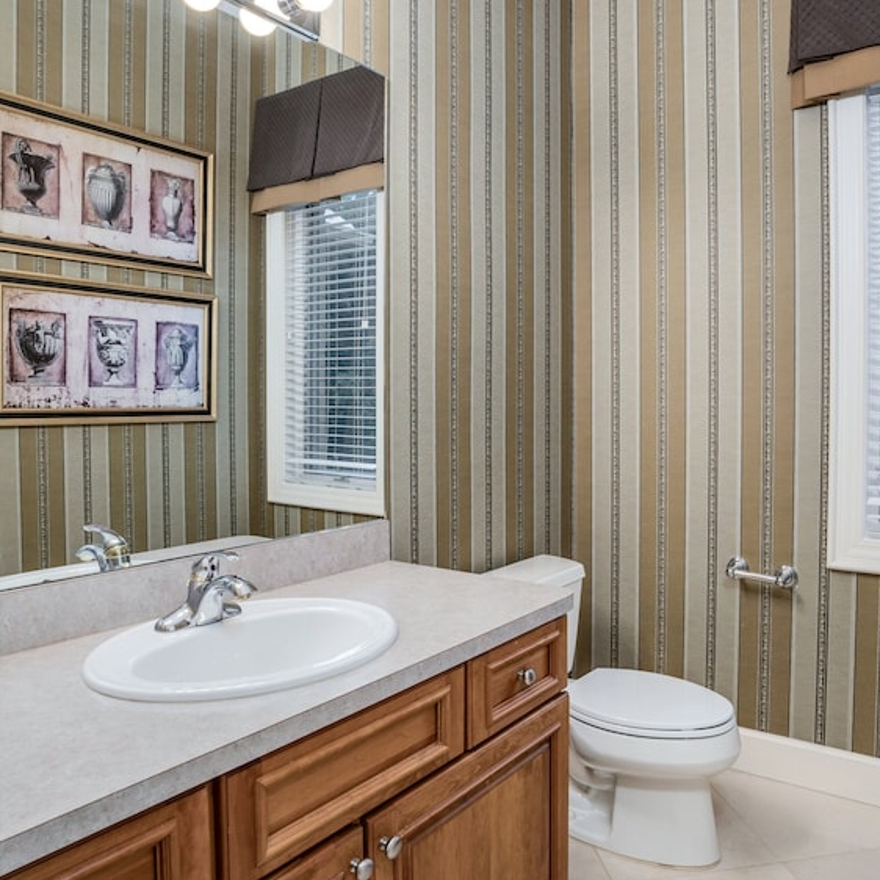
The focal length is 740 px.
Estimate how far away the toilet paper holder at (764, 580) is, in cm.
228.1
